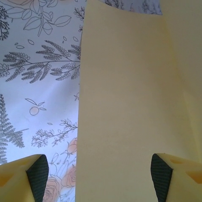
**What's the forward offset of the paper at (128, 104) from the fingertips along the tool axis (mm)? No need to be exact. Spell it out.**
One hundred eleven millimetres

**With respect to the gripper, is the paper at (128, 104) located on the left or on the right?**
Right

